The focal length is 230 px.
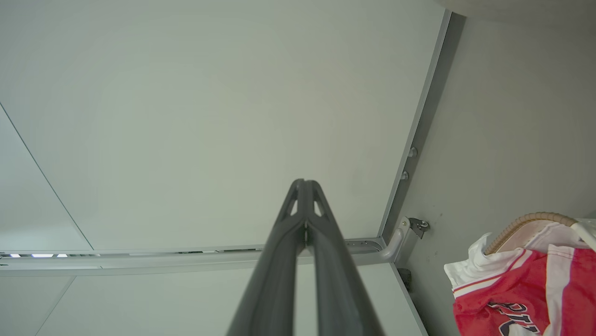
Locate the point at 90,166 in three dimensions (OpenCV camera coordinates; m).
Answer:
(-0.625, -0.003, 0.666)

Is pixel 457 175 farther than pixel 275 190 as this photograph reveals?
No

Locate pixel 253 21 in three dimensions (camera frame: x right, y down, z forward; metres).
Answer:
(-0.104, -0.351, 0.540)

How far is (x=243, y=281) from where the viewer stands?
2.495 feet

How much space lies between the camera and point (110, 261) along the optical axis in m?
0.77

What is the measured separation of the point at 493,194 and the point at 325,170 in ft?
1.47

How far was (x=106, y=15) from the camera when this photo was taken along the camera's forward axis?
50.0cm

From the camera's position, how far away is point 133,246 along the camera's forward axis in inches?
33.75

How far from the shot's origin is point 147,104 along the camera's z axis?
24.06 inches

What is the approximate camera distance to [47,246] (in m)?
0.79

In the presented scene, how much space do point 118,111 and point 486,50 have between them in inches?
37.45

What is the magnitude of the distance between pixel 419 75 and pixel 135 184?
36.31 inches

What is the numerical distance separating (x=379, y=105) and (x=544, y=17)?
458 millimetres

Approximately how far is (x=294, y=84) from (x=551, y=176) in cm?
58.1

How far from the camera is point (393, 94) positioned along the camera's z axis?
65.4cm

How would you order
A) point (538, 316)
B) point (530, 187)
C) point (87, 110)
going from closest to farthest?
point (538, 316), point (530, 187), point (87, 110)

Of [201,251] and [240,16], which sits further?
[201,251]

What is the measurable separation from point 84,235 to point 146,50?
73.1 cm

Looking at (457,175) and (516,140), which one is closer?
(516,140)

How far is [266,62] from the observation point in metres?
0.59

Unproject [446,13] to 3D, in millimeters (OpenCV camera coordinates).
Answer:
(371, -383, 549)

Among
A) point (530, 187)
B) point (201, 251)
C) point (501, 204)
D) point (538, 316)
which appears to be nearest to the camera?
point (538, 316)

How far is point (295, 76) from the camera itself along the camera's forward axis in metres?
0.61
